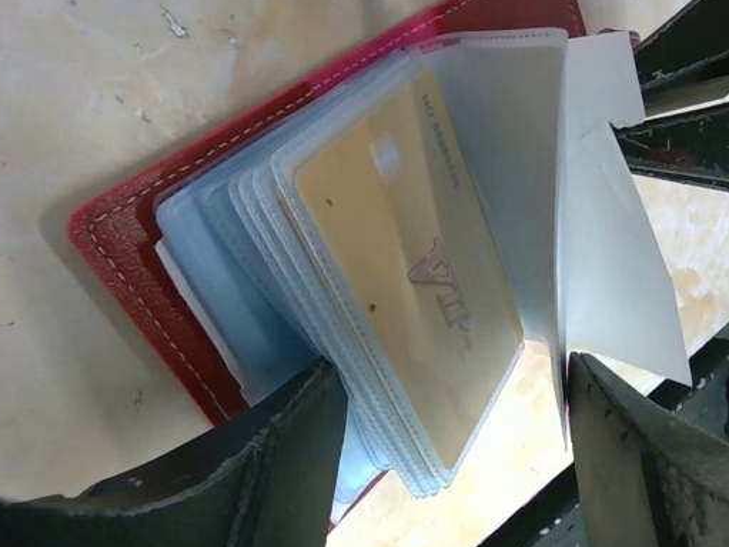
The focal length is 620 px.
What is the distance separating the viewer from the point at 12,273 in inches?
4.71

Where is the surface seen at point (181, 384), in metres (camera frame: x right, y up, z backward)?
(-0.039, -0.024, -0.140)

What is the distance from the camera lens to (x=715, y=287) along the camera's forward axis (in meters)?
0.29

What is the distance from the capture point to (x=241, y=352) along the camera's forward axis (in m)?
0.14

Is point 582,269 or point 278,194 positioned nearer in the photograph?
point 278,194

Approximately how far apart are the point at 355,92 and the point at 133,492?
0.10 m

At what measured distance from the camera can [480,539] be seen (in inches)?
8.35

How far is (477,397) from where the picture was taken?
0.16 metres

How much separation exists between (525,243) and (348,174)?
5.2 cm

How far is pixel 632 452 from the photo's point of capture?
0.09 metres

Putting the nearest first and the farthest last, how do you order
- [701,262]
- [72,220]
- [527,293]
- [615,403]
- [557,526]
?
1. [615,403]
2. [72,220]
3. [527,293]
4. [557,526]
5. [701,262]

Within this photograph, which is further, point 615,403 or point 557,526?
point 557,526

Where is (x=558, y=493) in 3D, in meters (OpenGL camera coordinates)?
(0.078, -0.089, -0.239)

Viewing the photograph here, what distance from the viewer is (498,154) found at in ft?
0.48

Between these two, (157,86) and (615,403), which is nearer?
(615,403)

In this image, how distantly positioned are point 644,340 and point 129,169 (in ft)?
0.39

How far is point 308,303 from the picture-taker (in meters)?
0.13

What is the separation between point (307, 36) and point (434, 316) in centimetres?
7.0

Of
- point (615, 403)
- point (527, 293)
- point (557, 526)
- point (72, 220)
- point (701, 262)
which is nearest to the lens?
point (615, 403)

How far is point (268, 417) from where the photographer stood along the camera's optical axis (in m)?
0.10

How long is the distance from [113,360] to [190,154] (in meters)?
0.04

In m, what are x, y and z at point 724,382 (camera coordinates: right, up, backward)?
(0.197, -0.060, -0.312)

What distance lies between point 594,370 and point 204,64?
102 mm
